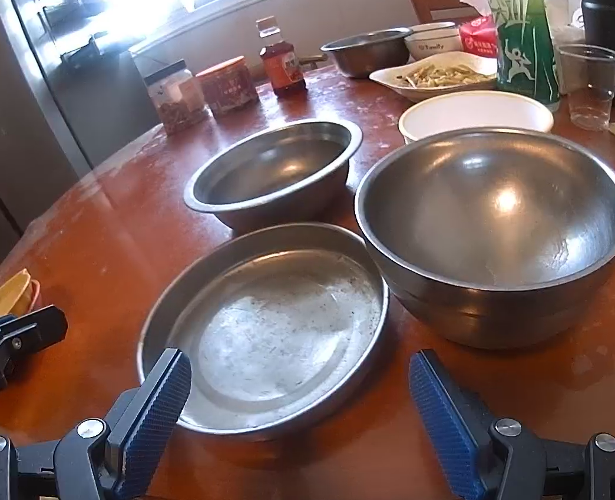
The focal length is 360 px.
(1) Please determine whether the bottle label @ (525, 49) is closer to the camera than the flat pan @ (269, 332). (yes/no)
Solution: no
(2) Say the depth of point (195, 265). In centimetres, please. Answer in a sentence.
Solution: Point (195, 265) has a depth from the camera of 22.7 cm.
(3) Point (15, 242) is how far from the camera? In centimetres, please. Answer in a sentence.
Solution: Point (15, 242) is at a depth of 115.3 cm.
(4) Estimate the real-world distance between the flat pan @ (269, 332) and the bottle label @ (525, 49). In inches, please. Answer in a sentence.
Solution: The estimated distance from the bottle label @ (525, 49) to the flat pan @ (269, 332) is 13.1 in.
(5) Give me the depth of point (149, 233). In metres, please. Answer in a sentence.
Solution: Point (149, 233) is at a depth of 0.344 m.
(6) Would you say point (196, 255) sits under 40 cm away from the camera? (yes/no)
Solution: yes
